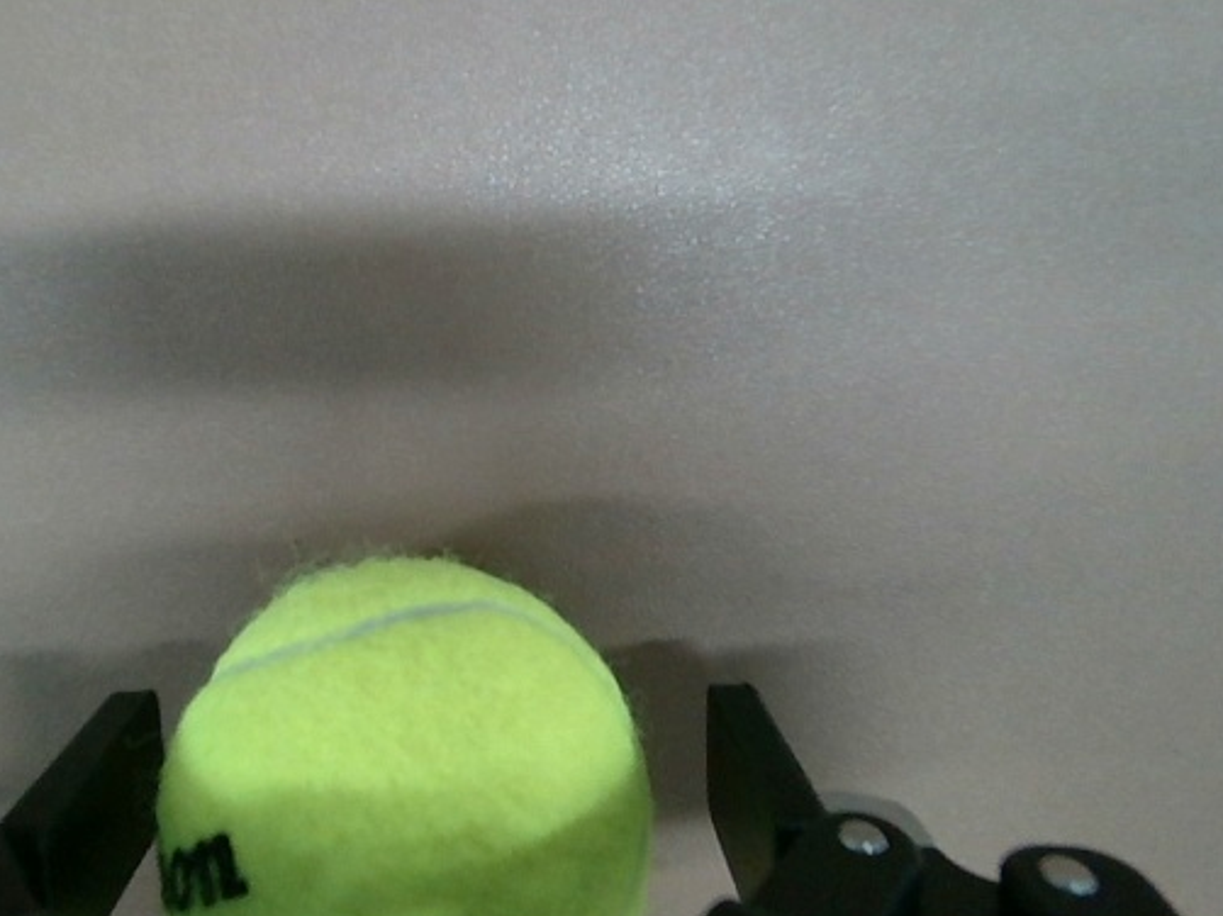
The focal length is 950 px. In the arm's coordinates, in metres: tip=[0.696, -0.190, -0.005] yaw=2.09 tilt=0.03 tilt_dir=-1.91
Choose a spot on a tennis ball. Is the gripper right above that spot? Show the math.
Tennis ball: at (403, 766)
Where the gripper would land: (435, 709)
Offset right in the picture ~ 0.001 m
Offset up in the picture ~ 0.019 m, ignoring height (the point only appears below the landing spot because of the viewpoint)
Picture right, in the arm's axes = (cos(yaw), sin(yaw)) = (cos(2.09), sin(2.09)) = (-0.496, 0.868)
Picture up, in the arm's axes = (-sin(yaw), cos(yaw)) = (-0.868, -0.496)
Move = offset right * picture right + offset up * picture up = 0.001 * (-0.496, 0.868) + 0.019 * (-0.868, -0.496) = (-0.017, -0.009) m
New position = tip + move = (0.696, -0.190) + (-0.017, -0.009) = (0.679, -0.199) m
Distance to move = sqrt((-0.017)**2 + (-0.009)**2) = 0.019 m
Lined up (within 0.02 m)? 0.019 < 0.02, so yes
